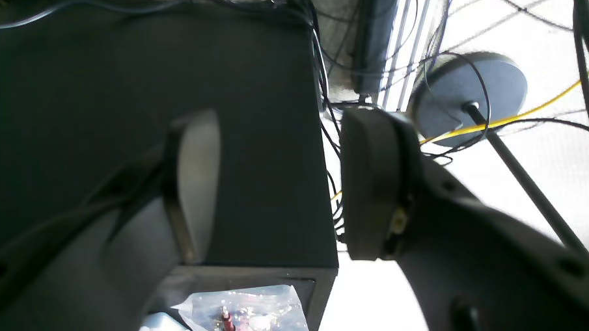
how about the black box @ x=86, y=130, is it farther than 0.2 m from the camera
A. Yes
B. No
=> A.
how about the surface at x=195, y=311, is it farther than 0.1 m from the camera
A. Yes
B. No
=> A.
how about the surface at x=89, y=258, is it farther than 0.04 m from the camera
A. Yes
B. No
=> A.
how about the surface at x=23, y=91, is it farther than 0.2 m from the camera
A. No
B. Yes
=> B.
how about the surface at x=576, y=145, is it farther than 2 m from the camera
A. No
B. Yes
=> A.
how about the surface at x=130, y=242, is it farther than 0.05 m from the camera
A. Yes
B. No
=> A.
